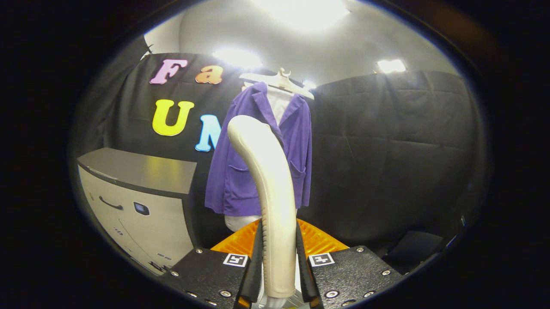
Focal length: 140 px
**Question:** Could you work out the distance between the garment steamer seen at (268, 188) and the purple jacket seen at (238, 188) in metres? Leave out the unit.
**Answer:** 0.393

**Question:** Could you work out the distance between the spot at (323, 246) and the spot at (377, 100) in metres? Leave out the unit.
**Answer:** 1.016

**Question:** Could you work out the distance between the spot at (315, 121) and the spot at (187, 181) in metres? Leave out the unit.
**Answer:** 1.123

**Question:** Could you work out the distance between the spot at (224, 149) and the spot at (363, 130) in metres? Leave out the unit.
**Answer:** 0.814

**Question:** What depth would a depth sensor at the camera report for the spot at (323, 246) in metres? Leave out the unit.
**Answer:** 0.082

